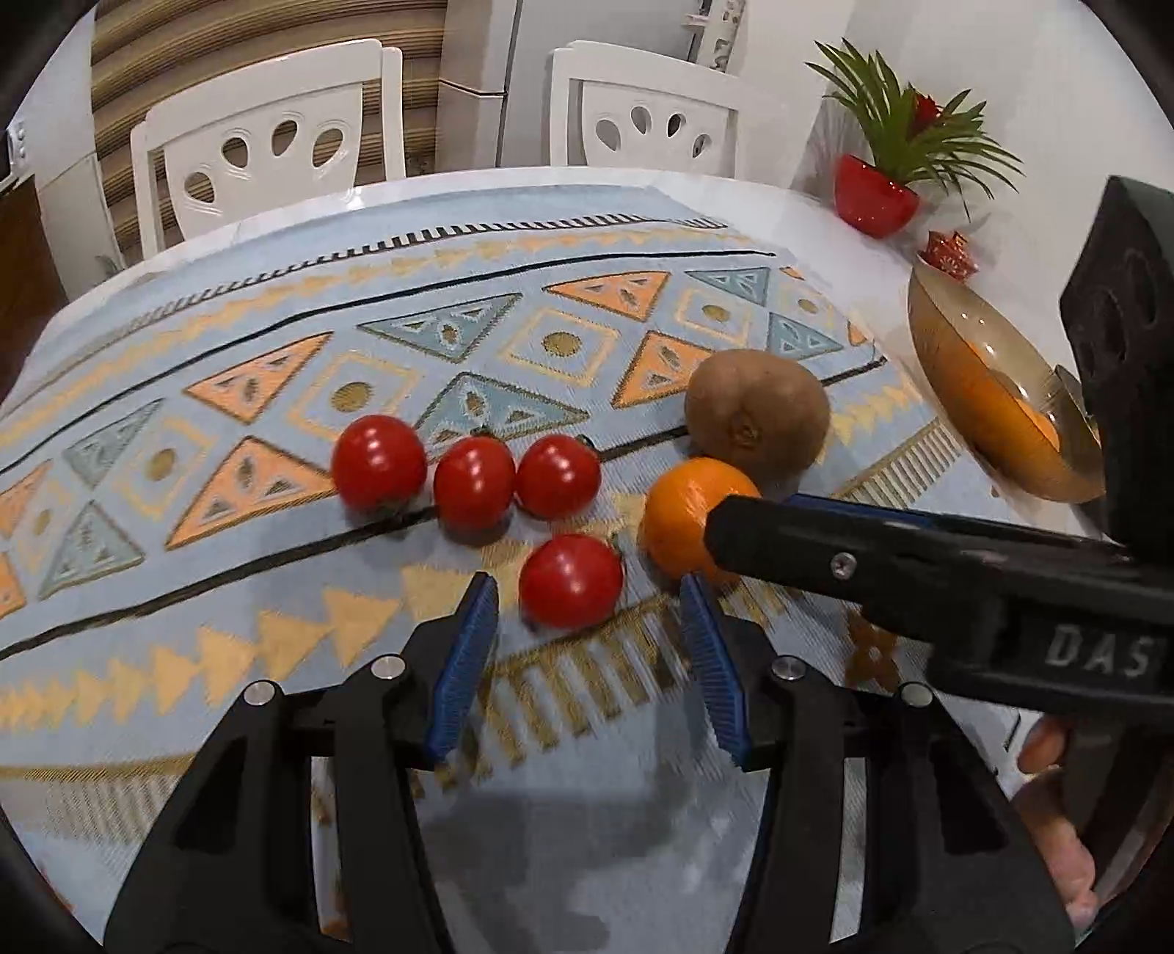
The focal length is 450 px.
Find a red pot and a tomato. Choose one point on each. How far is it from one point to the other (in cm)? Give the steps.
Red pot: pixel (878, 207), depth ≈ 51.2 cm
Tomato: pixel (560, 475), depth ≈ 14.7 cm
Difference across the image ≈ 62.3 cm
Depth difference = 51.2 - 14.7 = 36.5 cm
Straight-line distance = √(difference across the image² + depth difference²) = √(62.3² + 36.5²) = 72.2 cm
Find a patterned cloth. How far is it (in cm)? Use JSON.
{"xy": [588, 766], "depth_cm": 11.1}
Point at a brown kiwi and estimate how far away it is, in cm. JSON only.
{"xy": [756, 409], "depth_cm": 15.5}
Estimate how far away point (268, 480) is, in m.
0.142
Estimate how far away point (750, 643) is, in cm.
8.5
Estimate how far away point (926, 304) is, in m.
0.245
